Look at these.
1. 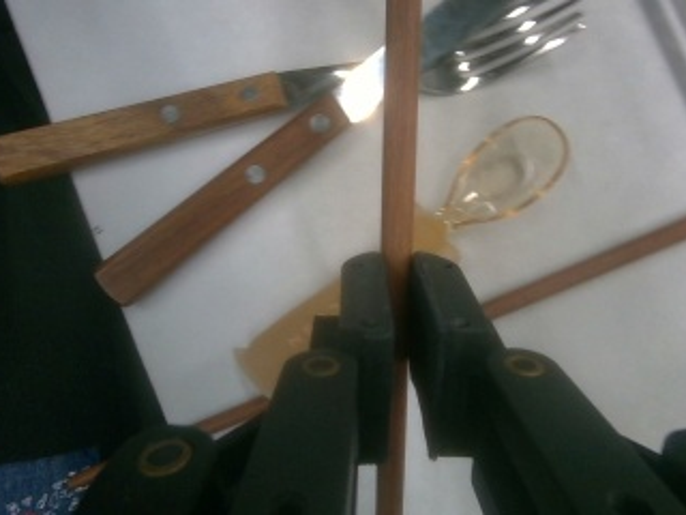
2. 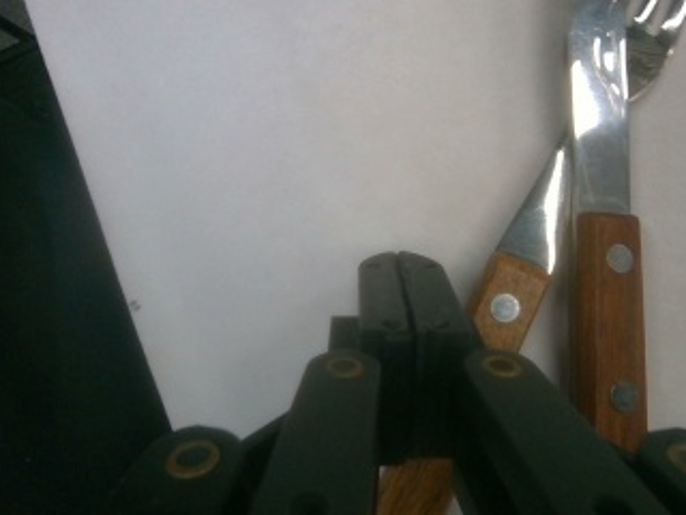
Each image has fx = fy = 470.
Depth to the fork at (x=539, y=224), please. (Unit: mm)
~107mm.

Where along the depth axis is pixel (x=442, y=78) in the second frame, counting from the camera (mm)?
~116mm.

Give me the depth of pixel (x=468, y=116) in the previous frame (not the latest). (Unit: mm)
~168mm.

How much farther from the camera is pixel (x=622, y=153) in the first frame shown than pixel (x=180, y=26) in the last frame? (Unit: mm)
38mm.

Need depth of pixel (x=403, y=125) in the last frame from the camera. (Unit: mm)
~116mm.

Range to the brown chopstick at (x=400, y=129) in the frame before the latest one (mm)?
~84mm.

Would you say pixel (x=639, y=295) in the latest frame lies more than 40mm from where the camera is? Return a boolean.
True

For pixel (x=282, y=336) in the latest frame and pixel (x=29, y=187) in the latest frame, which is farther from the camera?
Pixel (x=29, y=187) in the latest frame.

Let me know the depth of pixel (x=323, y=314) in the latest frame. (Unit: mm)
~113mm.

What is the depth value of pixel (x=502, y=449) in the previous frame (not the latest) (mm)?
~63mm.

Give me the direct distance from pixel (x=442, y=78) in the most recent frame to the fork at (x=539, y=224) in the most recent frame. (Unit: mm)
~44mm.

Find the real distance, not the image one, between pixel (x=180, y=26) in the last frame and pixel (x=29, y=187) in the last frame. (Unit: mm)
~72mm.

